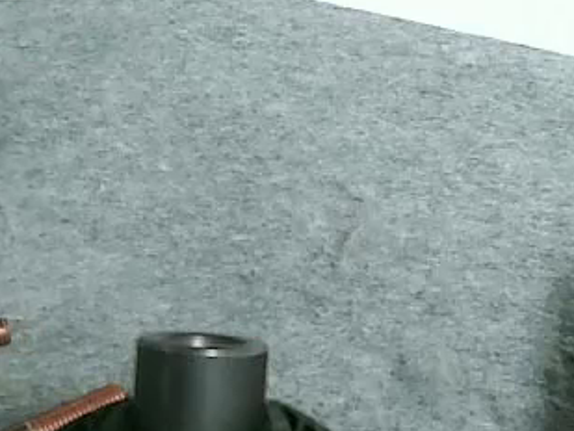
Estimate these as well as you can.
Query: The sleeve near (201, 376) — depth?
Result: 117 millimetres
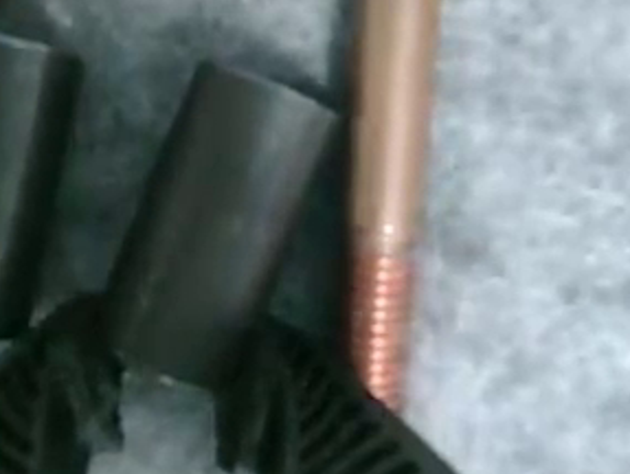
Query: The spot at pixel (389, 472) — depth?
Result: 96 millimetres
